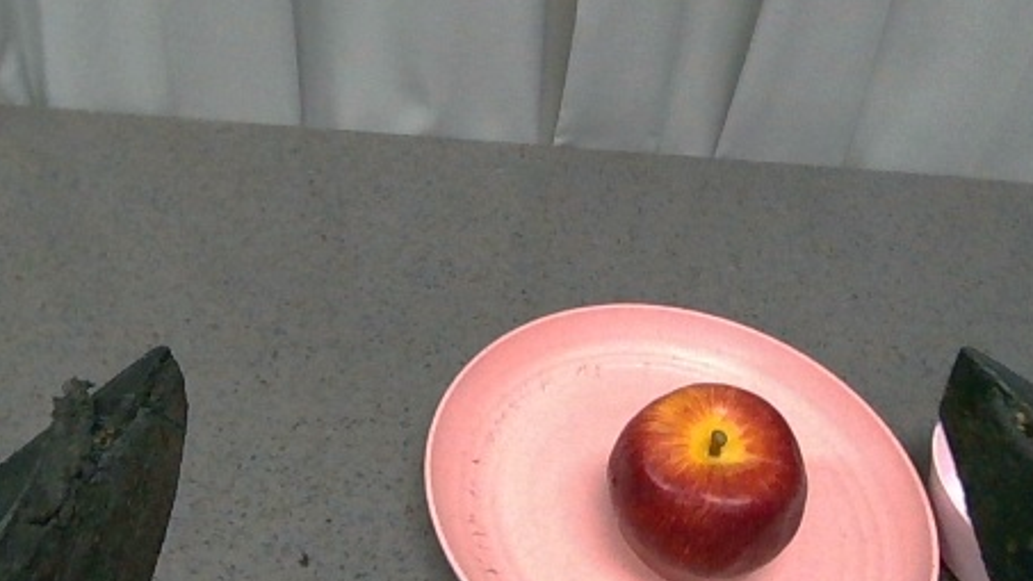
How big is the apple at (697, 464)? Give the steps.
Actual span ≈ 7.5 cm
Endpoints: (663, 395), (751, 571)
Span in the image = √((751 - 663)² + (571 - 395)²) = 197 px
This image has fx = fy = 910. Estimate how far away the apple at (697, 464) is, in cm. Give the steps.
Distance = focal length × actual span / span in the image = 910 × 7.5 / 197 = 34.6 cm
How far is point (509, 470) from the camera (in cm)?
43.8
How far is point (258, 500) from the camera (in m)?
0.424
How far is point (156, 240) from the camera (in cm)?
59.6
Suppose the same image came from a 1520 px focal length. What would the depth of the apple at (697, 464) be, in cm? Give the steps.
Distance = focal length × actual span / span in the image = 1520 × 7.5 / 197 = 57.9 cm
